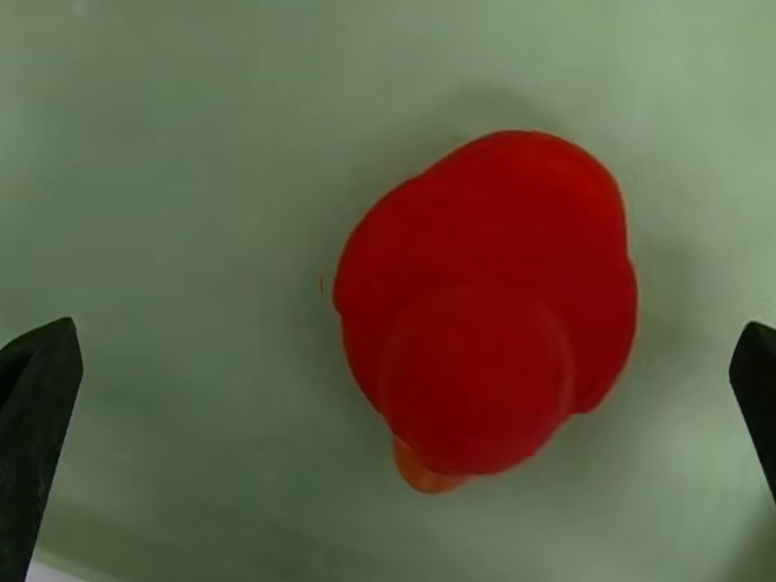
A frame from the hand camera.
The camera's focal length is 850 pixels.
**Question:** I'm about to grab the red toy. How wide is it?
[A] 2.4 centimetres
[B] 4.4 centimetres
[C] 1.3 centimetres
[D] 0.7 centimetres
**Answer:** B

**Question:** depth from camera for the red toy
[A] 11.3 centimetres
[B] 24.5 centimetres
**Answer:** A

